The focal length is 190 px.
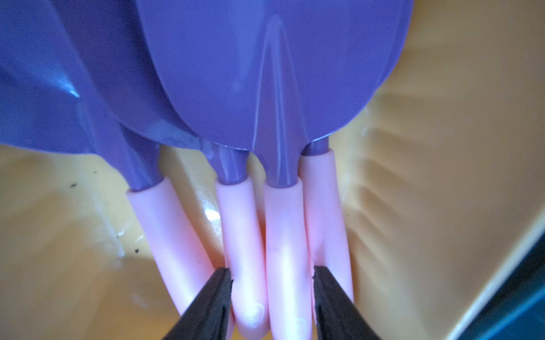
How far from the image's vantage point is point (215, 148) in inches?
3.01

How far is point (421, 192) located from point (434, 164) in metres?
0.012

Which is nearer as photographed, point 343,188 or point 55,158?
point 55,158

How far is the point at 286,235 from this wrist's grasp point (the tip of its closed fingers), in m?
0.025

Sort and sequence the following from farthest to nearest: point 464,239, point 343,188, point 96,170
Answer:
1. point 343,188
2. point 96,170
3. point 464,239

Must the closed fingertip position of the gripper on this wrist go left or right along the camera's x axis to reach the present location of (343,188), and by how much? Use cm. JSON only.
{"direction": "right", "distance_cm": 4.1}

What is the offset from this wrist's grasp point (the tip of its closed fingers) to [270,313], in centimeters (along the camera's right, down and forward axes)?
(0.0, 2.4, 1.0)

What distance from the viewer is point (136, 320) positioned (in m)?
0.113

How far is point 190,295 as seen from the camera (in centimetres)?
9.7

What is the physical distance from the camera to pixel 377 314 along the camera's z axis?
101 millimetres

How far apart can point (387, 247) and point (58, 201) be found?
14.8 cm

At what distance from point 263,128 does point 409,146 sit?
59 mm

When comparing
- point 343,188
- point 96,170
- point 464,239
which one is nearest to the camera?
point 464,239

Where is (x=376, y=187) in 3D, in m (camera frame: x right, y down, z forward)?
(0.053, 0.009, 0.096)

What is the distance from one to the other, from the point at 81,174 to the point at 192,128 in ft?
0.198

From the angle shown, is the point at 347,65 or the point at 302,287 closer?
the point at 347,65

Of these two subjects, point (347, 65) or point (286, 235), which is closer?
point (347, 65)

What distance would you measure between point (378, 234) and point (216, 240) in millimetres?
89

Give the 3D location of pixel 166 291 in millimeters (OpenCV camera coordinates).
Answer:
(-67, 74, 122)

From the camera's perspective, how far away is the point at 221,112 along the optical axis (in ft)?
0.217

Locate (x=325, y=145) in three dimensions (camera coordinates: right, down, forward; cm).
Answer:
(2.4, -1.0, 8.4)

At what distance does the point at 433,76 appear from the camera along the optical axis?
66mm

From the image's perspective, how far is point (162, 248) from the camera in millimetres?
87

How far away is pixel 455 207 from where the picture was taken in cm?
6.4

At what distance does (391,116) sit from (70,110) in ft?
0.404

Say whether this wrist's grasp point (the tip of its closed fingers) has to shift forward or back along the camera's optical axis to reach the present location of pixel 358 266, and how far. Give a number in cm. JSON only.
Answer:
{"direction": "forward", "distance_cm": 1.7}

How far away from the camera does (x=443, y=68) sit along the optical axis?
2.45 inches
